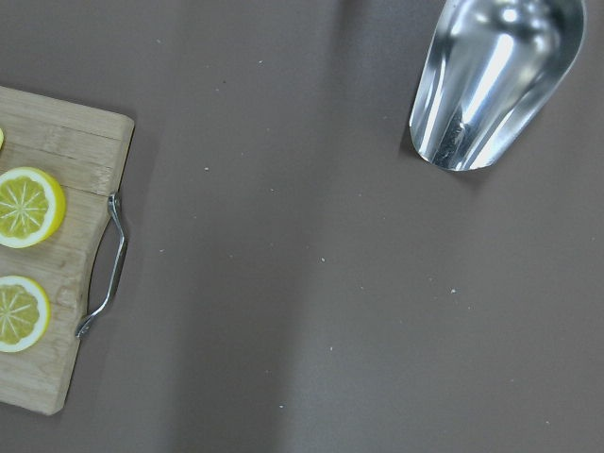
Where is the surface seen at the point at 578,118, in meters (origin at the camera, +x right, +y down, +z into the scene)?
(0.213, -0.083, 0.337)

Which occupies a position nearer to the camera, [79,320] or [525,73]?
[525,73]

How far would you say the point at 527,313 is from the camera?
0.33 meters

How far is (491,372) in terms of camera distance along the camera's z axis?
334mm

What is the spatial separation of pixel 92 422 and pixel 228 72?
30.1cm

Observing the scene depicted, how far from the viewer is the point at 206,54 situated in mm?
353

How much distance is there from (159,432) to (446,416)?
8.87 inches

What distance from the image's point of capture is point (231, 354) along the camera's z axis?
13.55 inches

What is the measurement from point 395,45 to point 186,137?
0.18m

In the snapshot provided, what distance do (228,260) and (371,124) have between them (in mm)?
156

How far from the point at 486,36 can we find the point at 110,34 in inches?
11.64

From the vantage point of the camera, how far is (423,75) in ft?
1.09

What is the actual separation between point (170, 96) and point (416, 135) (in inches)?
7.83

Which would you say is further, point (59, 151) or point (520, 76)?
point (59, 151)

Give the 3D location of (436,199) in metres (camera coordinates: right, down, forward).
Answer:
(0.104, -0.020, 0.340)

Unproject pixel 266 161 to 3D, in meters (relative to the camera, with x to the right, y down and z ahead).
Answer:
(-0.029, -0.050, 0.348)

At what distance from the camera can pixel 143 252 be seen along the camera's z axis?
350mm

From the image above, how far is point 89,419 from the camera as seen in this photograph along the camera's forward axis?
34.8cm

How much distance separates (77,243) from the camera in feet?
1.10

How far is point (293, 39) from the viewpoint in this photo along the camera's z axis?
1.150ft
